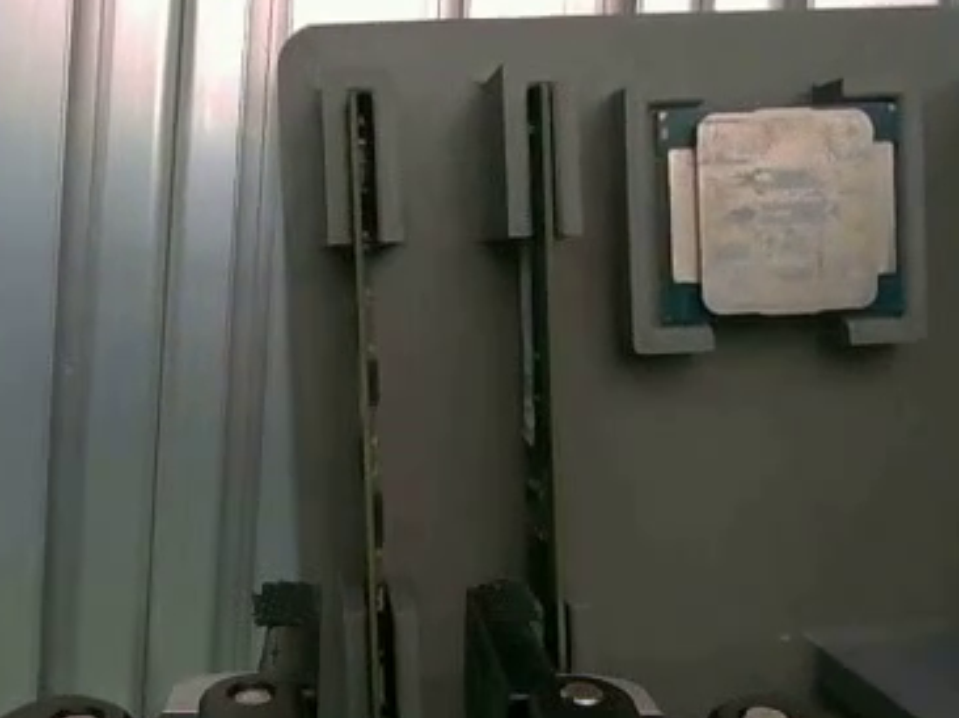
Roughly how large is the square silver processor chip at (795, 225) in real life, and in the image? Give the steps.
Real size ~ 4.3 cm
Edge pixels: (795, 108), (795, 313)
Apparent size = 313 - 108 = 205 px
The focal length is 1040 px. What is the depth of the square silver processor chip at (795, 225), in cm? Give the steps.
Depth = focal length * real size / apparent size = 1040 * 4.3 / 205 = 21.8 cm
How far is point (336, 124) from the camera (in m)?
0.21
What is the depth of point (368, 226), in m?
0.21
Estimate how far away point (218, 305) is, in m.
0.23
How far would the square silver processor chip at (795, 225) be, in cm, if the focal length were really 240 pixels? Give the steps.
Depth = focal length * real size / apparent size = 240 * 4.3 / 205 = 5.0 cm
